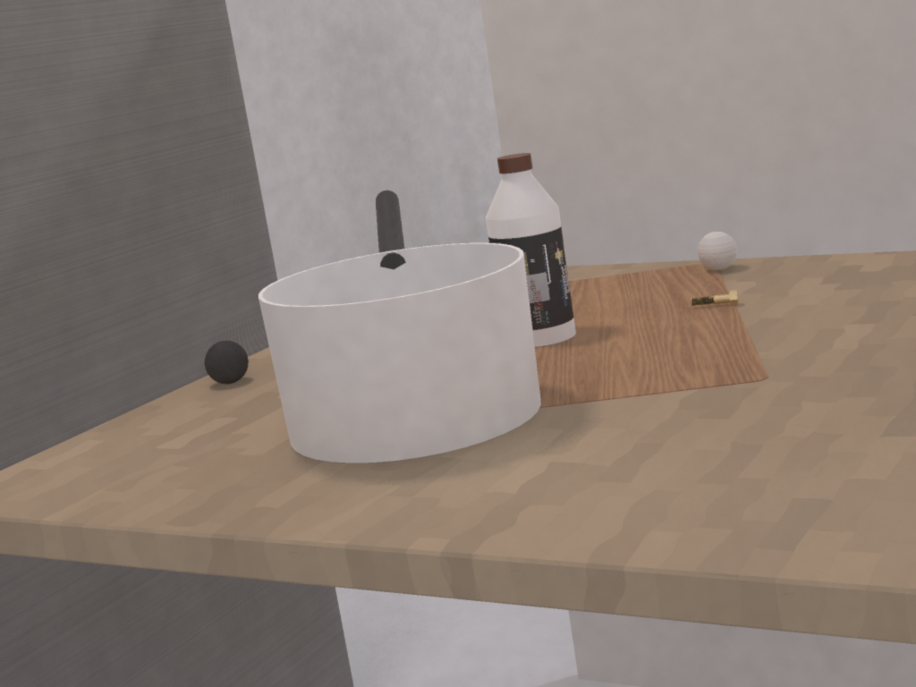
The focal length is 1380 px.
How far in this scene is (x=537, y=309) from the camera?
3.965 ft

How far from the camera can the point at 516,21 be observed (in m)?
1.765

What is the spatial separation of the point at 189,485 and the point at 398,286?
0.827 ft

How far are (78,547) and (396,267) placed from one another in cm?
34.4

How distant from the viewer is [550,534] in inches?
31.09

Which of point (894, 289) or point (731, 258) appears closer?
point (894, 289)

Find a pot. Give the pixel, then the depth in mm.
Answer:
(402, 348), 942 mm

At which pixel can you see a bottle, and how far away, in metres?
[540,243], 1.197 metres

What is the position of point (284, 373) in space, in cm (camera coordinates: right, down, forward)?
(-12.6, 2.2, 99.6)

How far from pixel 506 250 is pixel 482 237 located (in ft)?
16.190

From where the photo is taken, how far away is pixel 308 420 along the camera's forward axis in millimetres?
987

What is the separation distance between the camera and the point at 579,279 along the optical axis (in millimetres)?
1477

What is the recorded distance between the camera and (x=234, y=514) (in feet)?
2.975

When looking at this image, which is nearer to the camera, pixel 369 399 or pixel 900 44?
pixel 369 399

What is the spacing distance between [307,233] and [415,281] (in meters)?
4.145

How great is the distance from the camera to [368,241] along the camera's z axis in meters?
5.476

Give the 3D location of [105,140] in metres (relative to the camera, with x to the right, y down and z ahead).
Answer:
(-0.392, -0.225, 1.531)

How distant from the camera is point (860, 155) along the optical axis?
1597 mm

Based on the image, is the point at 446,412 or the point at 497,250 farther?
the point at 497,250
